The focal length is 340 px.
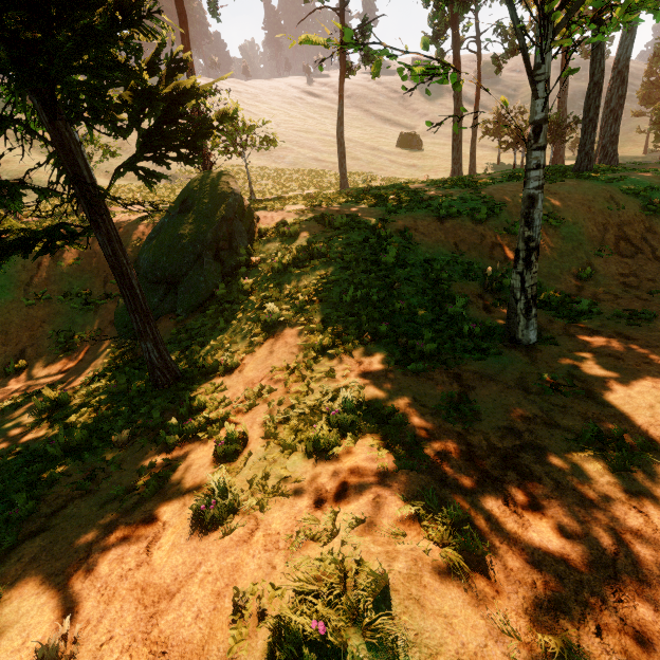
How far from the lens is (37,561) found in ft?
13.4

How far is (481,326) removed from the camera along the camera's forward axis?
27.2 ft

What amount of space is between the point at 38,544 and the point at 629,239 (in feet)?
55.5

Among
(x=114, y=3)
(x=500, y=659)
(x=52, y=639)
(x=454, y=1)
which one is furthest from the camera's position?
(x=454, y=1)

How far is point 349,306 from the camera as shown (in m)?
8.91

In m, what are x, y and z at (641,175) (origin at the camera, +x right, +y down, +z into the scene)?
(12.84, -6.40, 13.92)

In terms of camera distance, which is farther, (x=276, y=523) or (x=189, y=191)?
(x=189, y=191)

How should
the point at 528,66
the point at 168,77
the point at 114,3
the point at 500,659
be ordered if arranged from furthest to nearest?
the point at 168,77, the point at 528,66, the point at 114,3, the point at 500,659

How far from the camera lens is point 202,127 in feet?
27.0

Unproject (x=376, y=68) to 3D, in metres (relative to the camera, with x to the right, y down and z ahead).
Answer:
(0.98, -5.57, 7.17)

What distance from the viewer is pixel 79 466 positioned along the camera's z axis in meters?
5.80

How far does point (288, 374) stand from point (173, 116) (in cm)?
639

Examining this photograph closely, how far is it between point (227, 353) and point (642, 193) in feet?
51.3

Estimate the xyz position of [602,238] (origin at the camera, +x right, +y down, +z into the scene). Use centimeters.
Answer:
(950, -320, 1180)

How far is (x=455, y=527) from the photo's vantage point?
3438 millimetres

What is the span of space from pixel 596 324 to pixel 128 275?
11056mm

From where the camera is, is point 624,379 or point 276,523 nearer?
point 276,523

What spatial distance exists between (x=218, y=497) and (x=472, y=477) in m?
3.15

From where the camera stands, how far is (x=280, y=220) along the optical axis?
13377mm

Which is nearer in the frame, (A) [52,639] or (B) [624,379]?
(A) [52,639]

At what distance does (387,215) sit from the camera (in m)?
13.2

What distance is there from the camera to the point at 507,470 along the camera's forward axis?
4.36 meters

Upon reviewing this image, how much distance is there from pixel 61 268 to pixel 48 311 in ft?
5.53
